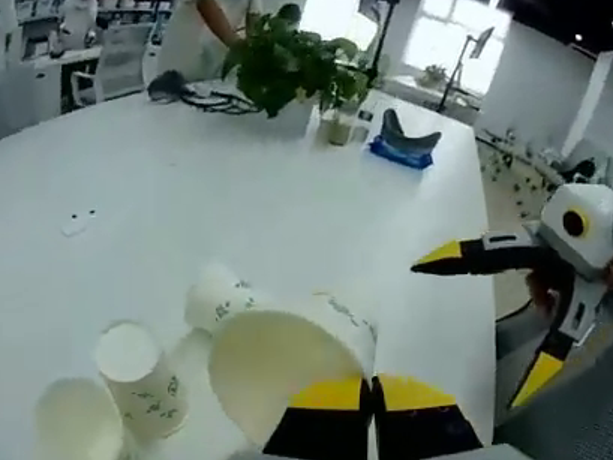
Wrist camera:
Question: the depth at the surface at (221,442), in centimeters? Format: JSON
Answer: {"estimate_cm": 21.5}

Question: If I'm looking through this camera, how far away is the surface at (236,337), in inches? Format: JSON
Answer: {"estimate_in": 4.6}

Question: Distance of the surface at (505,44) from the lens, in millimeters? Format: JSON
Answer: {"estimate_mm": 3773}

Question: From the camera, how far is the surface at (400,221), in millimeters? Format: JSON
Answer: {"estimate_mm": 555}

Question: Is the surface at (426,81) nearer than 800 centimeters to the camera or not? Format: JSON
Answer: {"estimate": true}

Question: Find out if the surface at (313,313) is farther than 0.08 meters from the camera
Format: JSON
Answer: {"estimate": true}

